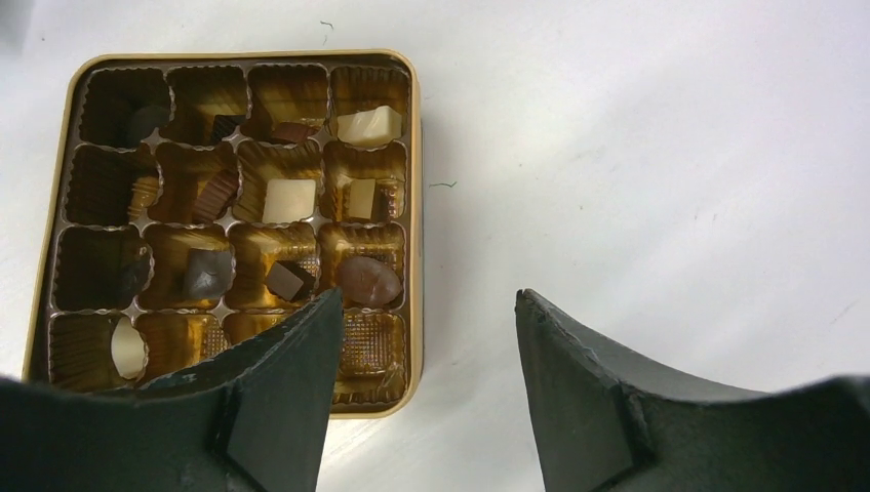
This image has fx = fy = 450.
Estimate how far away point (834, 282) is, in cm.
25.6
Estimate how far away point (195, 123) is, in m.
0.247
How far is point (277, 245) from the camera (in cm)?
24.5
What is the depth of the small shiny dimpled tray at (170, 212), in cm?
22.2
